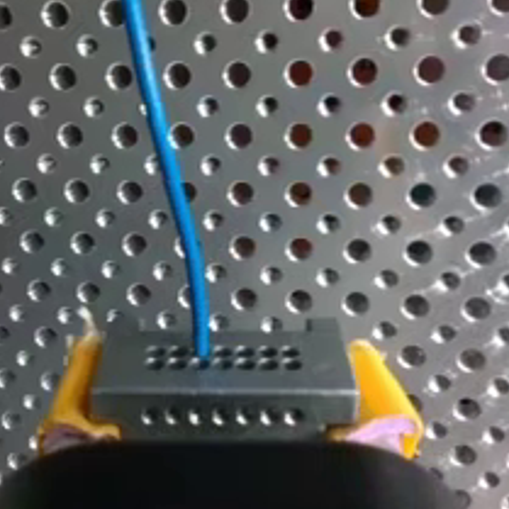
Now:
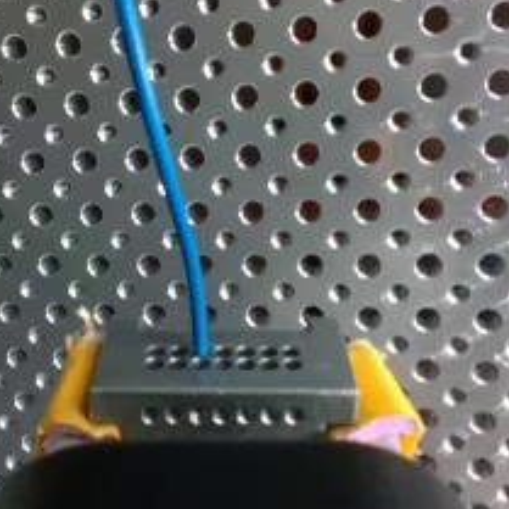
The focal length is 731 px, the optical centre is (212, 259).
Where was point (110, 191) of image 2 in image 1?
[97, 167]
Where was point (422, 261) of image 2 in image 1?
[412, 248]
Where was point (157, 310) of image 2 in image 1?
[142, 290]
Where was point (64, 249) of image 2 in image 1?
[48, 226]
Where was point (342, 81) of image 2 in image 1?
[336, 61]
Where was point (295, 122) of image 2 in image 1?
[288, 103]
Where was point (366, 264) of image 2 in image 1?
[356, 249]
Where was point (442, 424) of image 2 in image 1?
[426, 411]
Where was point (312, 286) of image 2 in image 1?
[300, 270]
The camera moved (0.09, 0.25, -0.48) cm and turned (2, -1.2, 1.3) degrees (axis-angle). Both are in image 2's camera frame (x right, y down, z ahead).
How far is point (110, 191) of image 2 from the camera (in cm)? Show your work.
In image 1: (97, 167)
Lens distortion: small
With the camera's turn undone = (97, 167) rotated by (-2, 1.2, -1.3) degrees = (111, 195)
Parallax in y = 195 − 191 = 4 px, too small to triangulate
Estimated depth ≈ 26.9 cm
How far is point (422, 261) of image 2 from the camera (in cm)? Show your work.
In image 1: (412, 248)
Lens distortion: small
With the camera's turn undone = (412, 248) rotated by (-2, 1.2, -1.3) degrees = (429, 269)
Parallax in y = 269 − 261 = 8 px, too small to triangulate
Estimated depth ≈ 25.8 cm
